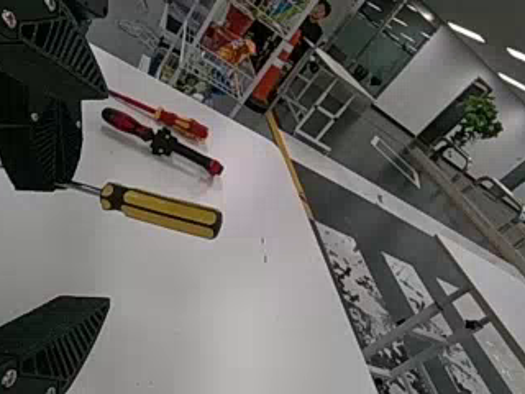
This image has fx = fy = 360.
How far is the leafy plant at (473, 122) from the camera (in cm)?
691.0
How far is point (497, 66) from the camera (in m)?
6.534
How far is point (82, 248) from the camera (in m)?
0.353
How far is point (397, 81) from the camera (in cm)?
684.4
